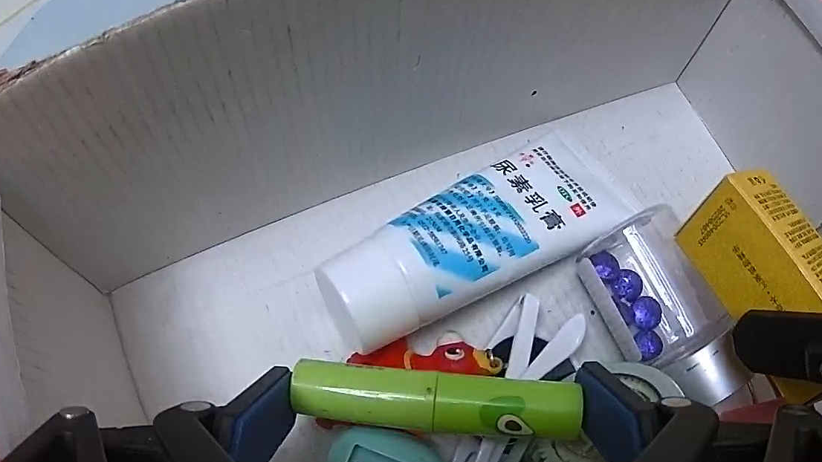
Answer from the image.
The physical width of the green tube at (328, 390) comes out to 16 millimetres.
From one end to the other, the green tube at (328, 390) is roughly 74 millimetres.
The image puts the box at (753, 246) at a depth of 145 millimetres.
